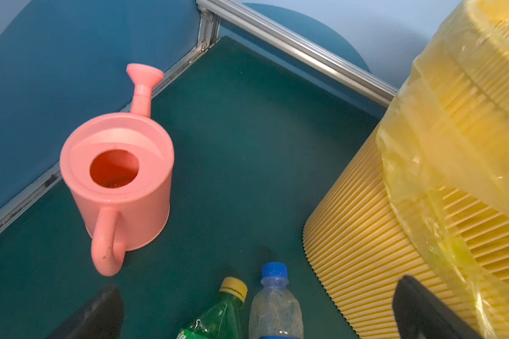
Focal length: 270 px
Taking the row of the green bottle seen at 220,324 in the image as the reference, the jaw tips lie above it.
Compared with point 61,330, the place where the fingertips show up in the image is higher.
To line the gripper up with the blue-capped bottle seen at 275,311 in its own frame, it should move 2.5 cm to the right and 18.2 cm down.
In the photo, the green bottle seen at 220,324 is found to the left of the gripper.
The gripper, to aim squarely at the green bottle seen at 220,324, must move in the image down.
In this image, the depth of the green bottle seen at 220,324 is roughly 26.5 cm.
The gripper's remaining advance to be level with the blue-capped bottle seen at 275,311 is 10.8 cm.
